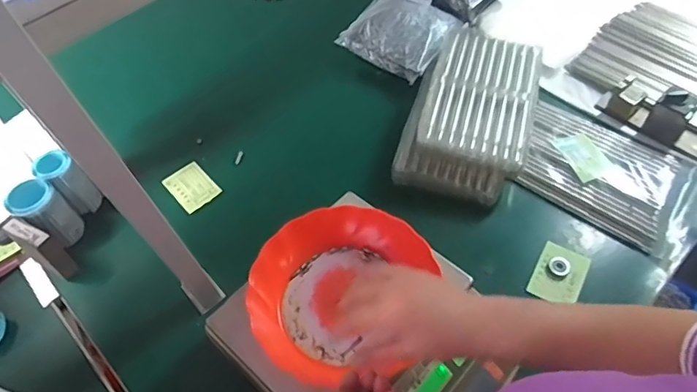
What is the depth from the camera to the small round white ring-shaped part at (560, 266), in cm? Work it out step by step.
Edges: (547, 266), (570, 266)
Physical size across the view ≈ 3.4 cm
Size in the image = 570 − 547 = 23 px
Focal length ≈ 500 px
Distance = focal length × physical size / size in the image = 500 × 3.4 / 23 = 73.9 cm
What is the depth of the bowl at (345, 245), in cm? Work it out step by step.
Edges: (402, 219), (271, 360)
Physical size across the view ≈ 21.7 cm
Size in the image = √((402 − 271)² + (360 − 219)²) = 192 px
Distance = focal length × physical size / size in the image = 500 × 21.7 / 192 = 56.5 cm
